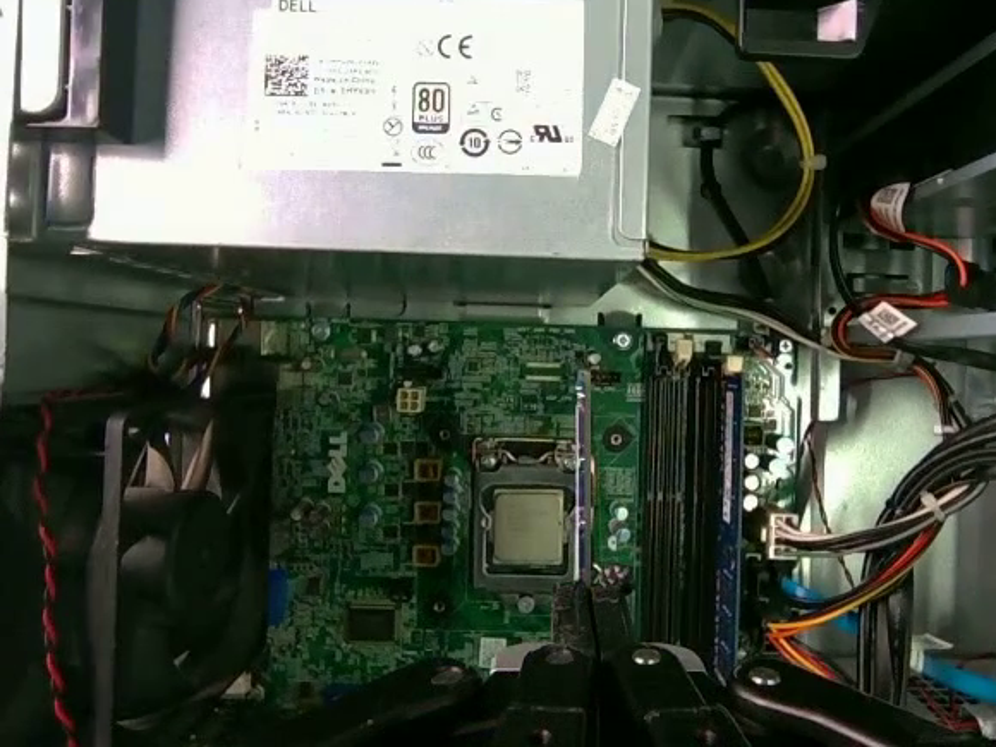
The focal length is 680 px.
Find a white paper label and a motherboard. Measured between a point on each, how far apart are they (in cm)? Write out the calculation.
White paper label: at (371, 81), depth ≈ 15.8 cm
Motherboard: at (459, 459), depth ≈ 29.8 cm
Offset across the image ≈ 11.2 cm
Depth offset = 29.8 − 15.8 = 14.0 cm
Total distance = √(offset across the image² + depth offset²) = √(11.2² + 14.0²) = 17.9 cm
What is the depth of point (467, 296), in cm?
27.4
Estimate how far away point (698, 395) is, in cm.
29.4
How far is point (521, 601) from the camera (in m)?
0.293
